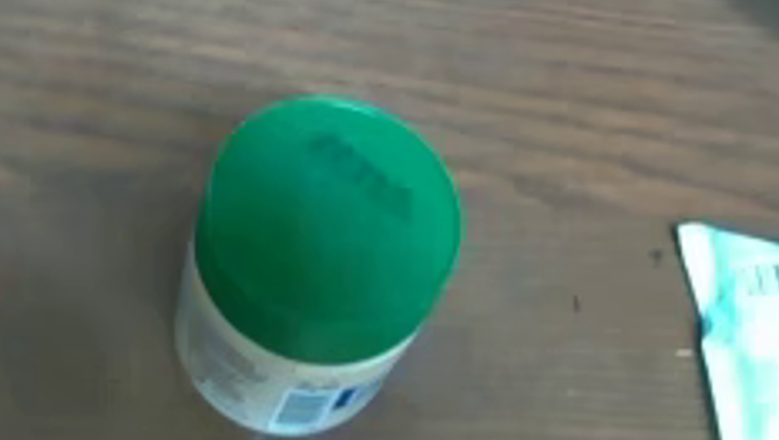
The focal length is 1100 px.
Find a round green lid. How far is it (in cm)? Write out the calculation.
Location: (330, 209)
Edges: (278, 354), (377, 108)
Apparent span = √((377 - 278)² + (354 - 108)²) = 265 px
Actual span ≈ 6.9 cm
Distance from the camera = focal length · actual span / apparent span = 1100 · 6.9 / 265 = 28.6 cm
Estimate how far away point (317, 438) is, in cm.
32.3
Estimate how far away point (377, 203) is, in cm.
27.3
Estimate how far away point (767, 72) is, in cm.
43.4
